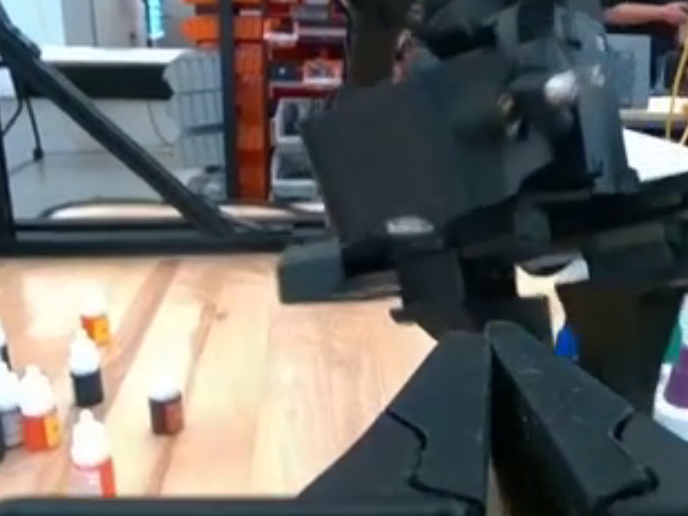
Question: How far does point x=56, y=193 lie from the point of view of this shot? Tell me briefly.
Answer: That's 3454mm.

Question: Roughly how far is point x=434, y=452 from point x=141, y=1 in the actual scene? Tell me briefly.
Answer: Somewhere around 5057mm.

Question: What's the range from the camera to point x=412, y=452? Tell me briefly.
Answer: 66mm, roughly.

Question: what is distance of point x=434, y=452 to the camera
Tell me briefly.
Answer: It's 66mm away.

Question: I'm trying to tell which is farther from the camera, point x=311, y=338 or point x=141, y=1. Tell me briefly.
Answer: The more distant is point x=141, y=1.

